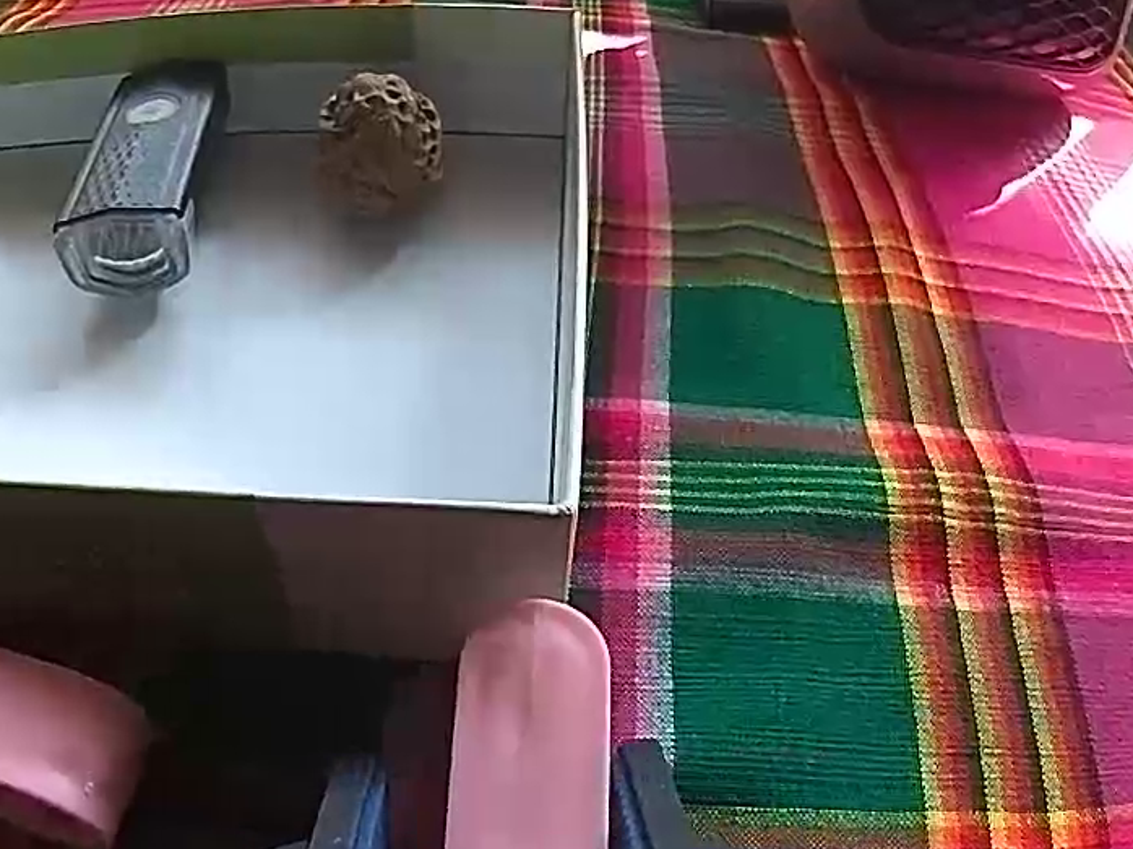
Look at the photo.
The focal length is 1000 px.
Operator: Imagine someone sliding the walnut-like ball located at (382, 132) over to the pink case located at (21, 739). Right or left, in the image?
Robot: Left.
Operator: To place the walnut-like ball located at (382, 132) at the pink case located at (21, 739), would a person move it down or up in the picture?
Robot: Down.
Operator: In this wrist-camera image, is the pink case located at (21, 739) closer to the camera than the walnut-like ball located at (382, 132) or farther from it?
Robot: Closer.
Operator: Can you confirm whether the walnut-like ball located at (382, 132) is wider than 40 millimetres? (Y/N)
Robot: N.
